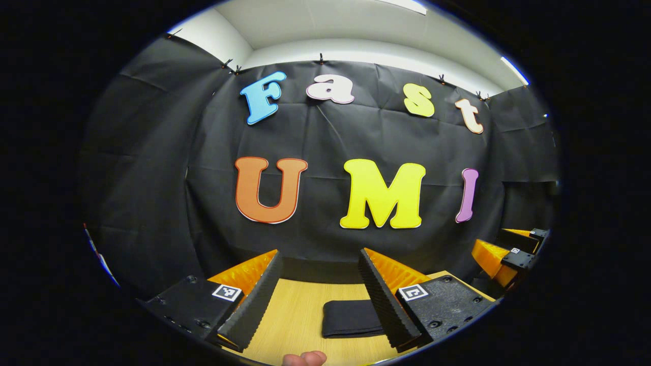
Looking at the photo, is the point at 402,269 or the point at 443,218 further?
the point at 443,218

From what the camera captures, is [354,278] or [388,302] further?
[354,278]

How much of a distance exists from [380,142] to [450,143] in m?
0.410

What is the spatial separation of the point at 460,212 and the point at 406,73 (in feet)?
2.990

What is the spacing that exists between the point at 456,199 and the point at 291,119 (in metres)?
0.877

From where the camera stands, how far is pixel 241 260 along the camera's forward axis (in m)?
0.614

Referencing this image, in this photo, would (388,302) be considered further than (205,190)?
No

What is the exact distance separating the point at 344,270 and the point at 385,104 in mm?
846

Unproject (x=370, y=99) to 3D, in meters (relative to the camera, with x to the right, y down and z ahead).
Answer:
(0.206, -0.450, 0.620)

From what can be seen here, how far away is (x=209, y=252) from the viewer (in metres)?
0.597

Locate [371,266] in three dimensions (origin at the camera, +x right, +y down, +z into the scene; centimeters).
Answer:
(3.6, 6.8, 10.6)

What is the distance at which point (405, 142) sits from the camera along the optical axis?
1.995 feet

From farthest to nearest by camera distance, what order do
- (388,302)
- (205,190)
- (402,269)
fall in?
(205,190) → (402,269) → (388,302)

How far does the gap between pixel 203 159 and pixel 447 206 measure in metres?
1.164

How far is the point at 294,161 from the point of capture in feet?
2.024

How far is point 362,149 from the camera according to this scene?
607 mm

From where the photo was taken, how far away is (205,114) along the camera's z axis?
1.953 feet

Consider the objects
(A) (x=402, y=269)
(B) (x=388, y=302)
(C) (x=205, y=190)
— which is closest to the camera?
(B) (x=388, y=302)

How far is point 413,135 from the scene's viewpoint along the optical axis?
61.0cm

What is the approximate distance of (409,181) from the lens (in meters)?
0.599

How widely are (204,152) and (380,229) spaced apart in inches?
34.34

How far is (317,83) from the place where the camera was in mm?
631

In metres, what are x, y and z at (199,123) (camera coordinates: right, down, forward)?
(-0.645, -0.371, 0.591)
